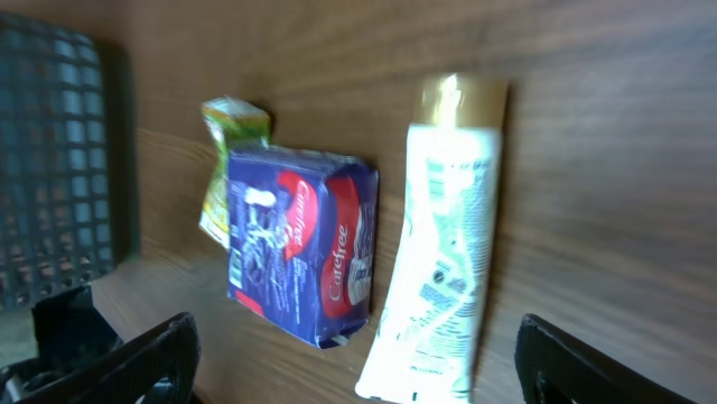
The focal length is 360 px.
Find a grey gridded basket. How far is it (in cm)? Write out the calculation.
Location: (68, 195)
Opposite edges: (68, 30), (68, 287)
Size in the image = 287 - 30 = 257 px
Actual size ≈ 34.3 cm
Depth = focal length × actual size / size in the image = 360 × 34.3 / 257 = 48.0 cm
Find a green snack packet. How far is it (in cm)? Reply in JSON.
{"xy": [238, 122], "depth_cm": 29.9}
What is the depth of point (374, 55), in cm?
25.0
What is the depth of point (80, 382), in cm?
6.1
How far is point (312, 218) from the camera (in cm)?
22.7
